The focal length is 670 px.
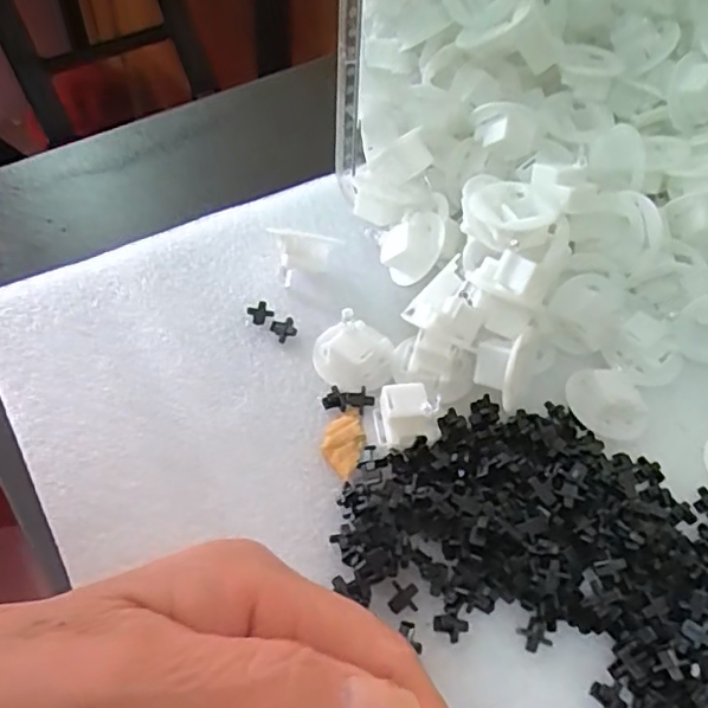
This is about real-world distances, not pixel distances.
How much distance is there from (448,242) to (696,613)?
6.24 inches

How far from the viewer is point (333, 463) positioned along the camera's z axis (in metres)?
0.240

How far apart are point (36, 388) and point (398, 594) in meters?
0.153

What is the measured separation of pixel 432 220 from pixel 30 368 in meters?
0.170

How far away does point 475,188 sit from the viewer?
0.258 m

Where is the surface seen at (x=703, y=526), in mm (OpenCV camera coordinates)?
(121, 60, 232)

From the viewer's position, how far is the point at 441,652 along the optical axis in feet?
0.674

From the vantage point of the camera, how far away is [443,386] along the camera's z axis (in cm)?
25.5

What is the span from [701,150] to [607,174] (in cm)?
4.8

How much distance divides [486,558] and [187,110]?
0.902ft

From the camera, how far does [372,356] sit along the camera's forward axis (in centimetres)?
25.8

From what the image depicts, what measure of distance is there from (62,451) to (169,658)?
0.129 m

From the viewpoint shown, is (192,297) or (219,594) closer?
(219,594)

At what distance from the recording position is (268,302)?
0.277 metres

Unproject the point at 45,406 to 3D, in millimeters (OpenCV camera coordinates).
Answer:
(-114, 19, 247)

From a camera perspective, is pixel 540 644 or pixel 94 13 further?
pixel 94 13

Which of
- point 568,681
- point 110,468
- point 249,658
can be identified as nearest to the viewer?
point 249,658

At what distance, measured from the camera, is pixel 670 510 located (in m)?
0.235

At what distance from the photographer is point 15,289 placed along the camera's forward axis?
27.7 cm

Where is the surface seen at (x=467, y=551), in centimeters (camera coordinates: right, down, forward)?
(3.6, 6.3, 21.4)

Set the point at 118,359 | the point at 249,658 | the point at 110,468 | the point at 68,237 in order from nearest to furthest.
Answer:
the point at 249,658, the point at 110,468, the point at 118,359, the point at 68,237

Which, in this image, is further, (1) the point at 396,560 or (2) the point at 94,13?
(2) the point at 94,13

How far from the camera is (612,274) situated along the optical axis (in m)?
0.271
